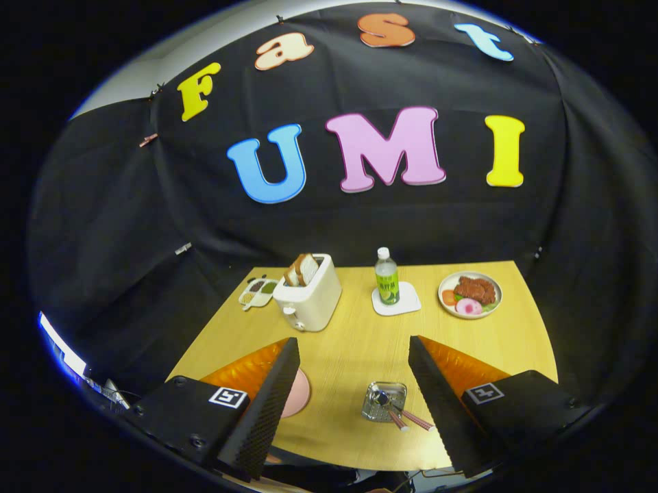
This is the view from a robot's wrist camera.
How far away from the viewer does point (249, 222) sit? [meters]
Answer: 0.999
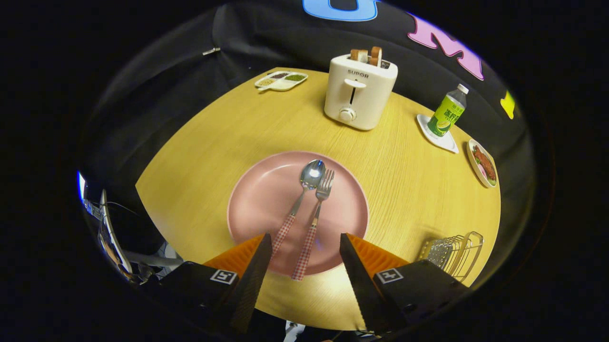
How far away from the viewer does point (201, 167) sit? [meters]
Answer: 0.265
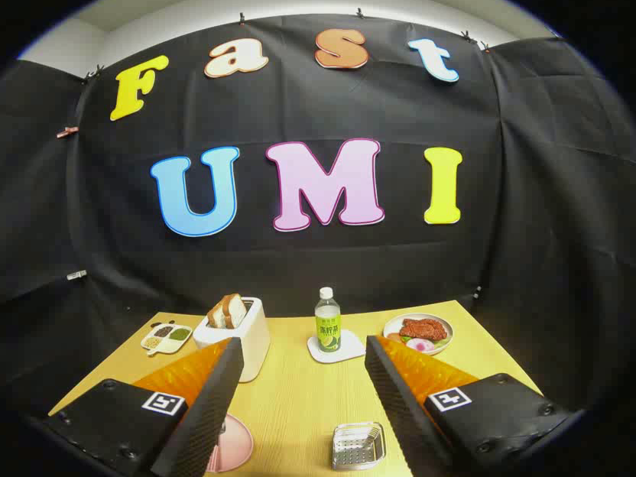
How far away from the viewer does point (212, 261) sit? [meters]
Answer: 0.842
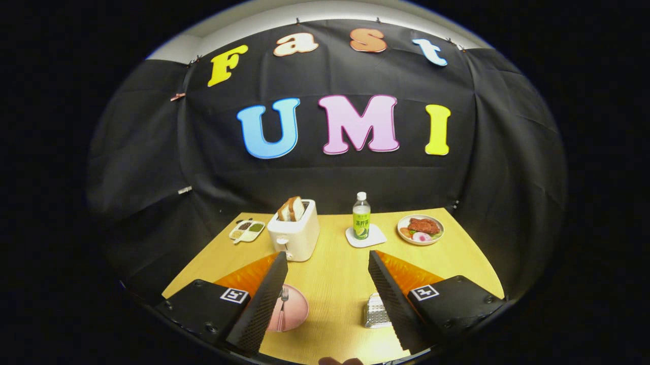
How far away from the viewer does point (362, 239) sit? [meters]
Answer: 0.595
